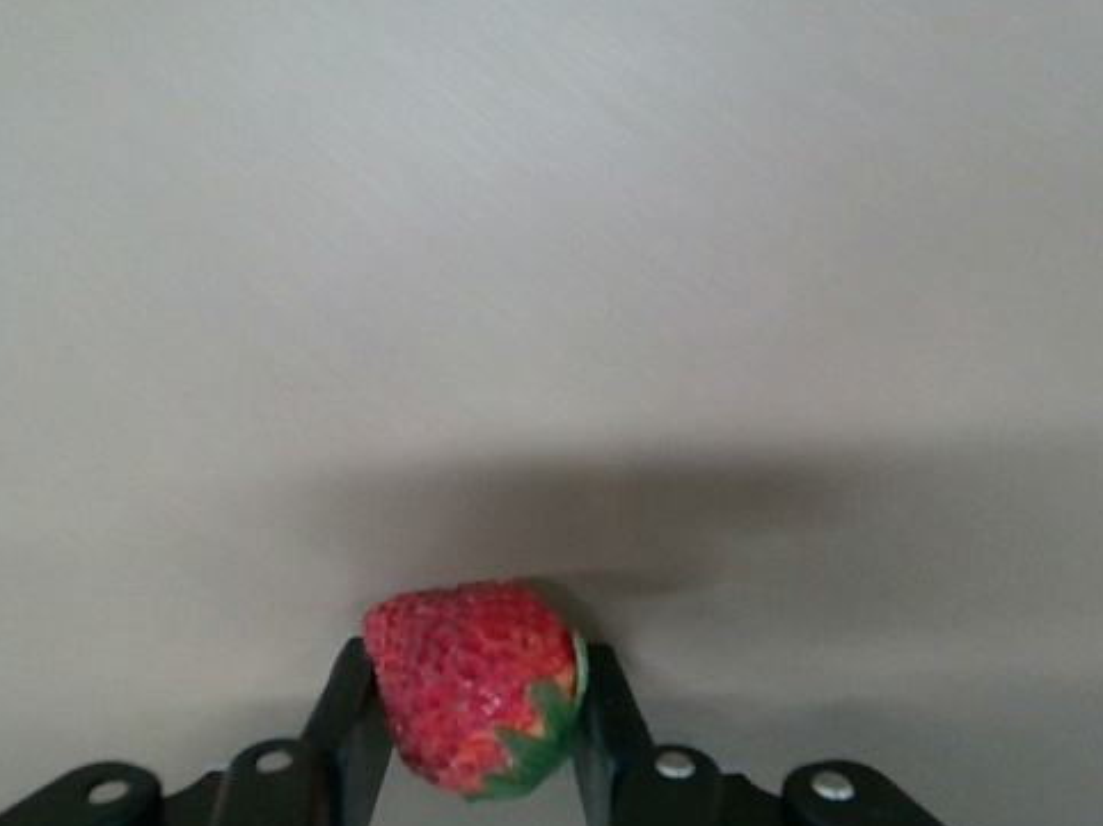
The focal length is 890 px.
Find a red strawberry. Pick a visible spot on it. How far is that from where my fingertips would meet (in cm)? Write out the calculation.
Where the fingertips would meet: pixel (482, 690), depth ≈ 16.4 cm
Red strawberry: pixel (477, 664), depth ≈ 12.4 cm
Forward = object depth − fingertip depth = 12.4 − 16.4 = -4.0 cm
Right of the fingertips ≈ 0.2 cm
Down from the fingertips ≈ -1.9 cm
Straight-line distance = √(forward² + right² + down²) = √((-4.0)² + 0.2² + (-1.9)²) = 4.4 cm
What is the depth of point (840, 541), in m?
0.14
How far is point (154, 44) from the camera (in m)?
0.15
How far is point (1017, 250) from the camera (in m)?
0.14
